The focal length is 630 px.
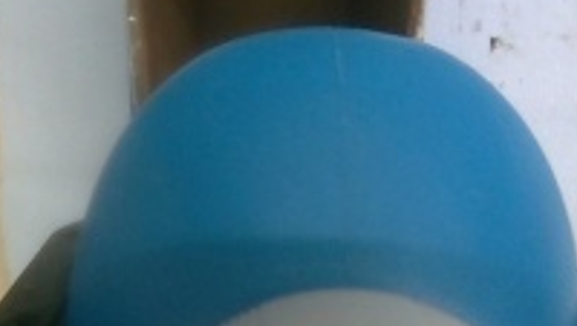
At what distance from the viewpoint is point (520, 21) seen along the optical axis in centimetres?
38.1

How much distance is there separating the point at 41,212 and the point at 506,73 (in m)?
0.30

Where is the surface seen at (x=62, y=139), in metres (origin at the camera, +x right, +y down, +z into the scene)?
(-0.147, -0.015, 0.395)

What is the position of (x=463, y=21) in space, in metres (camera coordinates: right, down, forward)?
(0.099, -0.080, 0.381)

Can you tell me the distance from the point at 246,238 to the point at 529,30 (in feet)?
1.16

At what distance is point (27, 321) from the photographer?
0.07 m

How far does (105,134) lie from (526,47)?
258 mm

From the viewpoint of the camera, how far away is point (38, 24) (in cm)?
38.5

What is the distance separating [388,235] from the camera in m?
0.07

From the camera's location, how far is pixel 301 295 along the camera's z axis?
0.07 meters

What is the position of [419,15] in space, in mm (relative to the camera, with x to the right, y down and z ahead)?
(43, -49, 219)

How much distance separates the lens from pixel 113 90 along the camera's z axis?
1.282 feet

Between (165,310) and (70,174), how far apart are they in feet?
1.16

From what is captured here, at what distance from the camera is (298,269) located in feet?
0.22

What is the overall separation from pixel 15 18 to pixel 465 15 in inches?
10.68

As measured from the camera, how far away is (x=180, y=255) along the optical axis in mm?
69

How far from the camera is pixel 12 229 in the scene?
0.41m
